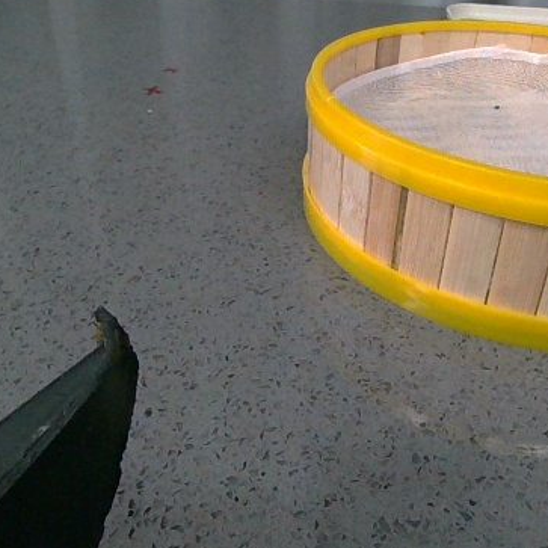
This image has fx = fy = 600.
1. What is the current distance between the fingertips and the yellow-rimmed wooden steamer basket at (x=512, y=257), in inches?
It measures 4.5 in.
